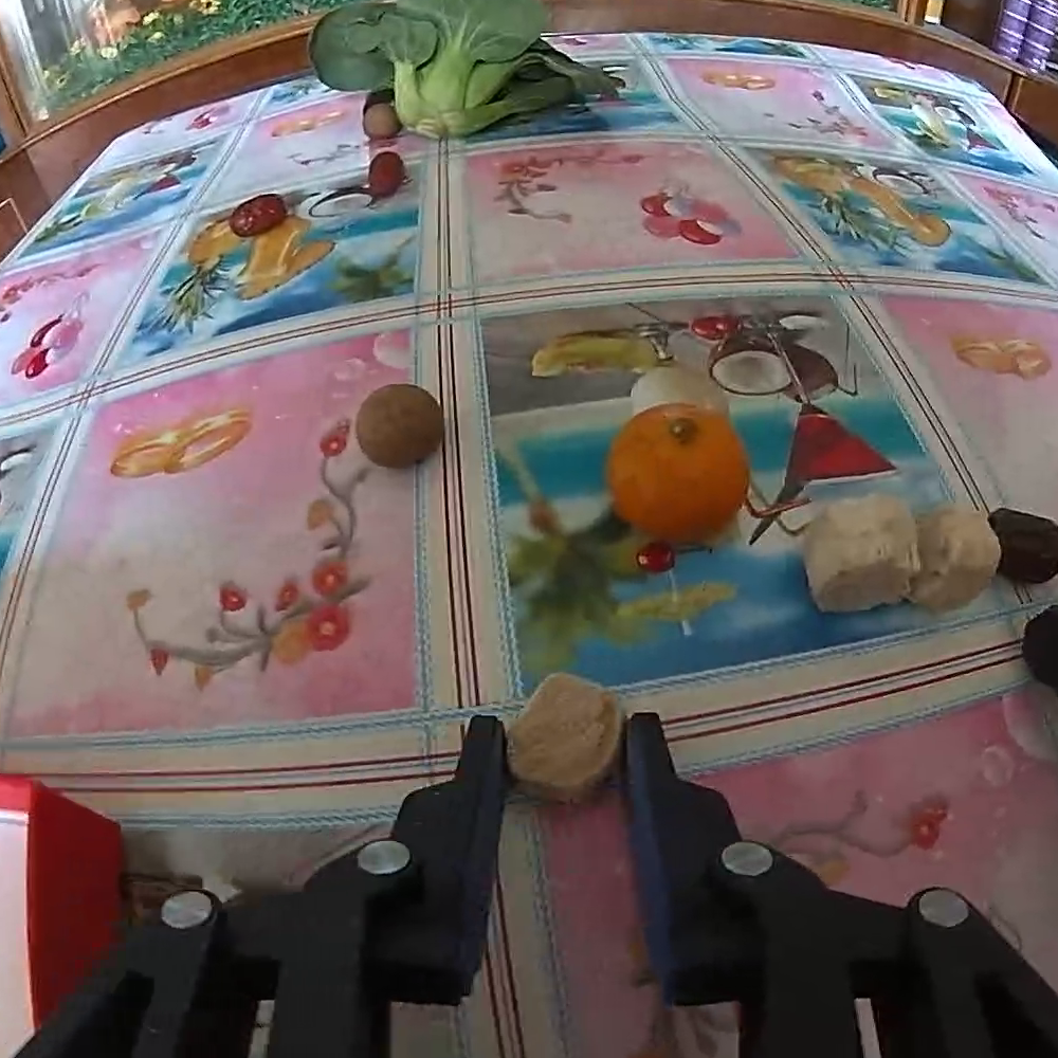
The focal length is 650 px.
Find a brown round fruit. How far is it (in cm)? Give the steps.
Pixel: (398, 424)
Endpoints: (353, 426), (444, 426)
Size in the image = 444 - 353 = 91 px
Physical size: about 2.3 cm
Distance = focal length * physical size / size in the image = 650 * 2.3 / 91 = 16.4 cm
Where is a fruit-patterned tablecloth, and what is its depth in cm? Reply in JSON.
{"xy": [229, 554], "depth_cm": 15.5}
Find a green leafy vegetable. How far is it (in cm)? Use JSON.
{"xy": [451, 57], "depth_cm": 25.1}
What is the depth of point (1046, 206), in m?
0.282
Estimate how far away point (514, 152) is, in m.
0.275
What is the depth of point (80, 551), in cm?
15.7
